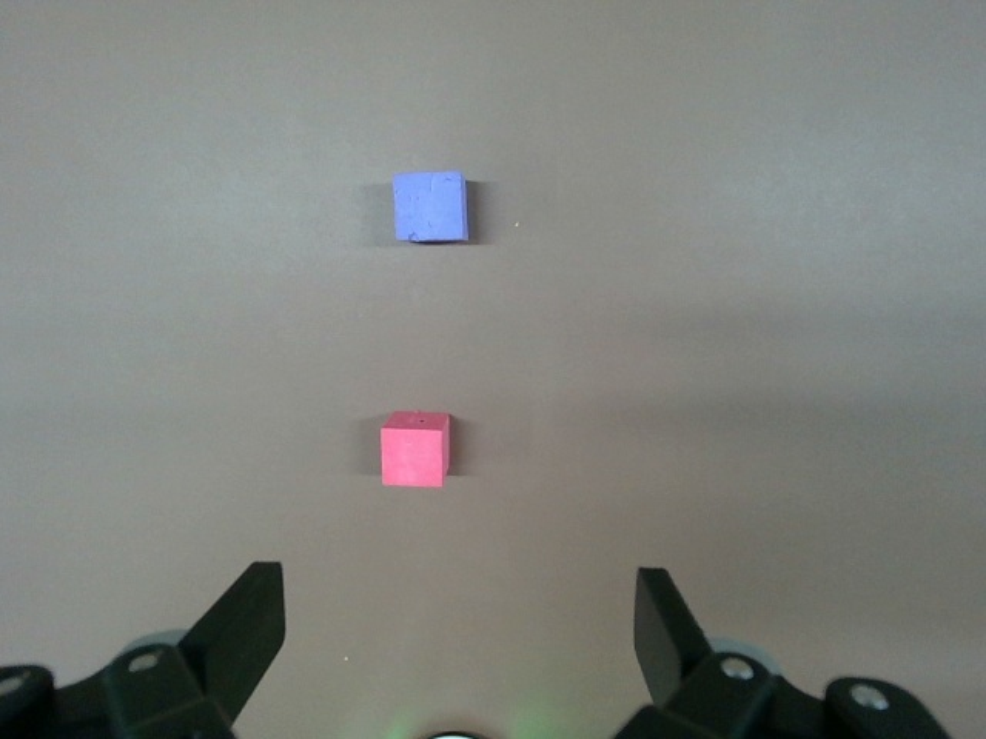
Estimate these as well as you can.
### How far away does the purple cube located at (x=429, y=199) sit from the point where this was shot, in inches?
21.1 inches

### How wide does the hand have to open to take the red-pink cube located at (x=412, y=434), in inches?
2.6 inches

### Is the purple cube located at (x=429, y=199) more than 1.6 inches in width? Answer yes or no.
yes

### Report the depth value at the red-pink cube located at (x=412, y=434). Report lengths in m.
0.578 metres

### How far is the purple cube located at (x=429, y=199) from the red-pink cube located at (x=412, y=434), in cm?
22.1 centimetres

